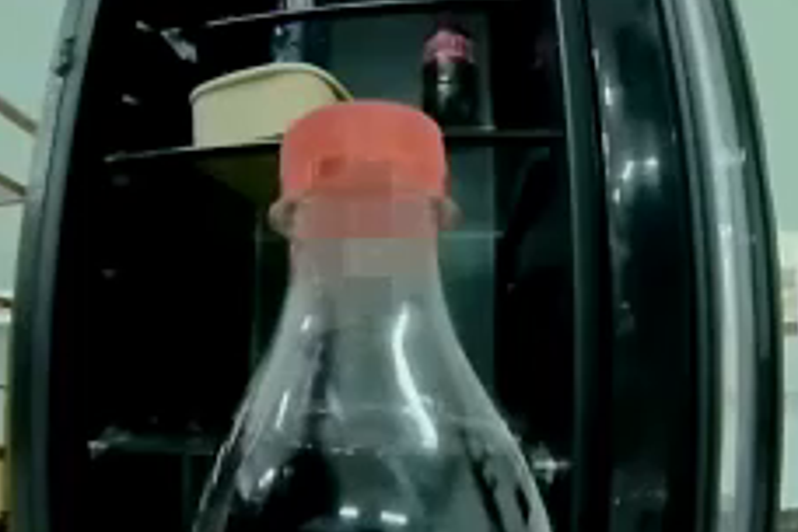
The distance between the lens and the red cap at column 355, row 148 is 3 inches.
